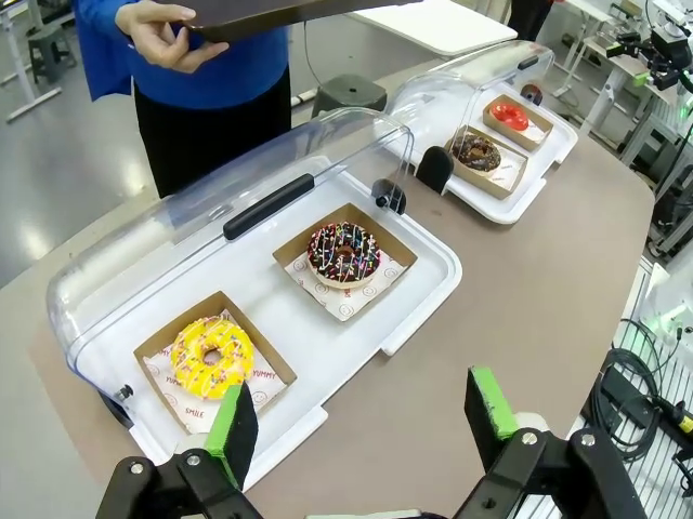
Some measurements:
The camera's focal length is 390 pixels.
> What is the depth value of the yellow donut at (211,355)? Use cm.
42.8 centimetres
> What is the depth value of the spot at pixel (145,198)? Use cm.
167.8 centimetres
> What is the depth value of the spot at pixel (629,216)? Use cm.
68.8 centimetres
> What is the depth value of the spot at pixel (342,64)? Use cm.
241.9 centimetres
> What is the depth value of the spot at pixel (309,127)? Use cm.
42.7 centimetres
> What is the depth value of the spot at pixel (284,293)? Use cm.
49.0 centimetres
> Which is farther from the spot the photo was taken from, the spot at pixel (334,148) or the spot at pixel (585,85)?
The spot at pixel (585,85)
